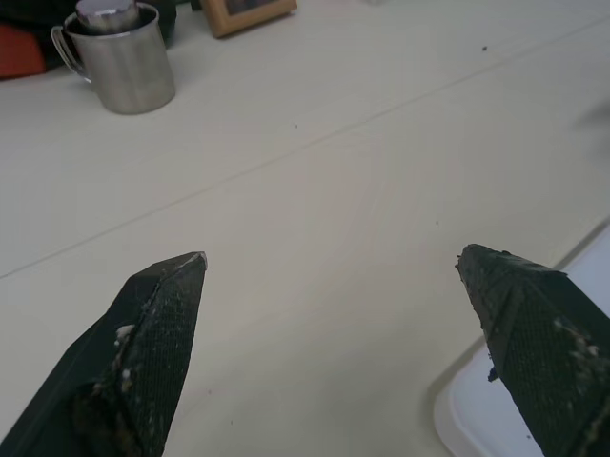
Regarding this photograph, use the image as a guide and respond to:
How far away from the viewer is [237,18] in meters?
0.45

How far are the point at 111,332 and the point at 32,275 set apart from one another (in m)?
0.22

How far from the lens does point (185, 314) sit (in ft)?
0.28

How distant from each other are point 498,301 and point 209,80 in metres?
0.39

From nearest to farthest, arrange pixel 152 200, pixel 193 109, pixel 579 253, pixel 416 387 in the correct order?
pixel 416 387 → pixel 579 253 → pixel 152 200 → pixel 193 109

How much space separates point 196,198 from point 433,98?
0.24 metres

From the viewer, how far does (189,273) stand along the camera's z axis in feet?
0.29

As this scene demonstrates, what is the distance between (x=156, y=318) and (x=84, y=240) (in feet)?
0.72

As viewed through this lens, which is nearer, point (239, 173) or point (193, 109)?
point (239, 173)

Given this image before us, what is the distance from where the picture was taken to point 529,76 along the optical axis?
0.39 m

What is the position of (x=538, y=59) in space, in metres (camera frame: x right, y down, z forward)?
(0.262, -0.193, 0.415)

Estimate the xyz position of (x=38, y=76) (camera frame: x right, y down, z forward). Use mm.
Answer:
(-290, -168, 403)

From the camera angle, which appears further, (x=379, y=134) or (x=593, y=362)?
(x=379, y=134)

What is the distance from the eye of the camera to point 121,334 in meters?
0.06

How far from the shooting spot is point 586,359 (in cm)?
5.9

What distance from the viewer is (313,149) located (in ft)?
1.02

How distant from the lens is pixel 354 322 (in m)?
0.20

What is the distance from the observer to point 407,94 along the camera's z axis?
0.36 m

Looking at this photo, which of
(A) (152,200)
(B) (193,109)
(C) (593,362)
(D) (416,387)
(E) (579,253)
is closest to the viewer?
(C) (593,362)

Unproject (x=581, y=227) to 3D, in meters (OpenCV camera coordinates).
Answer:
(0.178, -0.002, 0.238)

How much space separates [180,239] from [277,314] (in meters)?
0.09

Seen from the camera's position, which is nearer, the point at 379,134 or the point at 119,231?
the point at 119,231
